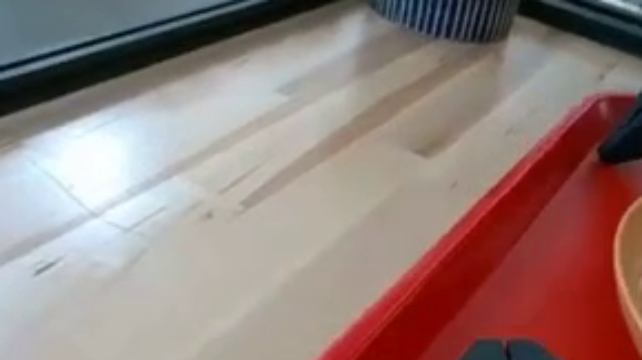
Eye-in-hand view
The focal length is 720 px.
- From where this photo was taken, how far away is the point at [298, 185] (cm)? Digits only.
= 37.6
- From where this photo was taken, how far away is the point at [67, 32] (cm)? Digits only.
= 267.0
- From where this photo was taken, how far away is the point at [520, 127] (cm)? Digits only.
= 47.1
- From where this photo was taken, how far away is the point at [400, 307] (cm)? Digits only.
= 25.8
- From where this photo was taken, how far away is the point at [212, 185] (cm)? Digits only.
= 36.6
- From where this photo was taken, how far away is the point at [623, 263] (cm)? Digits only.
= 28.6
